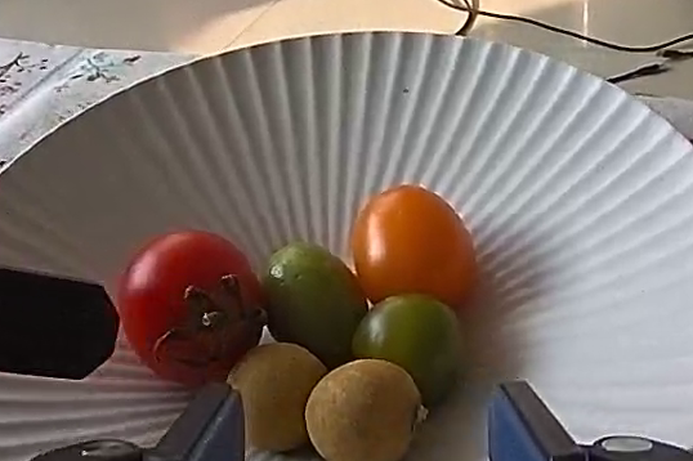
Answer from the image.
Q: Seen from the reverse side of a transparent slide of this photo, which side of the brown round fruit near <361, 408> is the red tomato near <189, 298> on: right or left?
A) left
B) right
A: B
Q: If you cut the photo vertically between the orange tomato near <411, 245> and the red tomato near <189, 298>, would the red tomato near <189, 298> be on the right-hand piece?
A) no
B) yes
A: A
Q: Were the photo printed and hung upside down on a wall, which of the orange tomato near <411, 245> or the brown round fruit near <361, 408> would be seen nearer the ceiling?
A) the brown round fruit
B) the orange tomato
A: A
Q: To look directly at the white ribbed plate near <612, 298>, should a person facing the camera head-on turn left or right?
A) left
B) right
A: A
